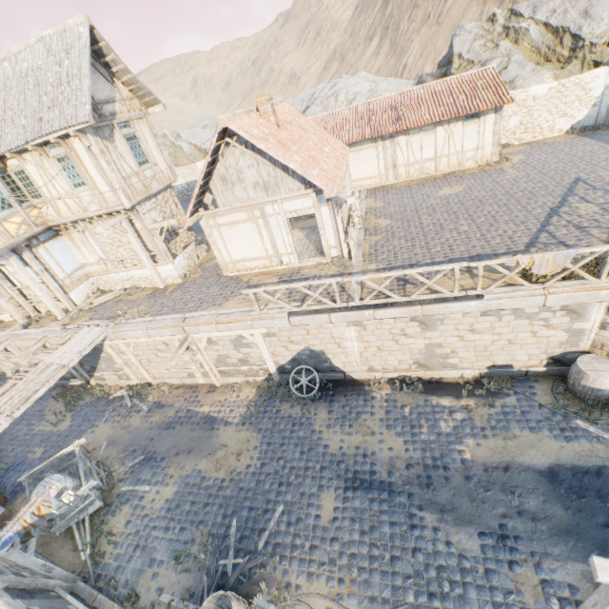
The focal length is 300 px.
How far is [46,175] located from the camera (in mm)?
12352

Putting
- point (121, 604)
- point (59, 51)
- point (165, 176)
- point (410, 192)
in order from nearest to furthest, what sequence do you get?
point (121, 604), point (59, 51), point (165, 176), point (410, 192)

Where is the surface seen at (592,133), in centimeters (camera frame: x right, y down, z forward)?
(1665, -988, 1761)

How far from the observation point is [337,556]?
24.7 ft

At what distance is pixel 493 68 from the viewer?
17250 millimetres

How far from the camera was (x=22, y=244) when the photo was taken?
12961 mm

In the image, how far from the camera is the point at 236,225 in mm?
12758

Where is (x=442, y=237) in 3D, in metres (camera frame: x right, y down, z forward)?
(5.58, -2.70, 12.27)

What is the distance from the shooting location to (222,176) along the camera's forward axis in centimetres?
1150

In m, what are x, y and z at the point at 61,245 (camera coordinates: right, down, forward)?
(-11.87, -2.90, 14.87)

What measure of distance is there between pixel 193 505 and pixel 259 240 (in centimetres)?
976

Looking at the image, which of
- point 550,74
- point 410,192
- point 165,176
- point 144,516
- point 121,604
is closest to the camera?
point 121,604

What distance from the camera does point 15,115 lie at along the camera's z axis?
1160cm

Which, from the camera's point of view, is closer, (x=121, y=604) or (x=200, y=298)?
(x=121, y=604)

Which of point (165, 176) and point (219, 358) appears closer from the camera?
point (219, 358)

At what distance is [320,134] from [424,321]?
1073cm

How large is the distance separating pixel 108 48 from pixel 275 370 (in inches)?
550

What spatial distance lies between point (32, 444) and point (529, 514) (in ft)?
60.0

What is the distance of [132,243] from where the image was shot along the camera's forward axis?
45.3 ft

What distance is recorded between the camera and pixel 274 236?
12742 millimetres

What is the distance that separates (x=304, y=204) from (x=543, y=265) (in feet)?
25.6

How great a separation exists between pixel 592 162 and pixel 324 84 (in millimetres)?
26566

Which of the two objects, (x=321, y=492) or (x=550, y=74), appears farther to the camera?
(x=550, y=74)
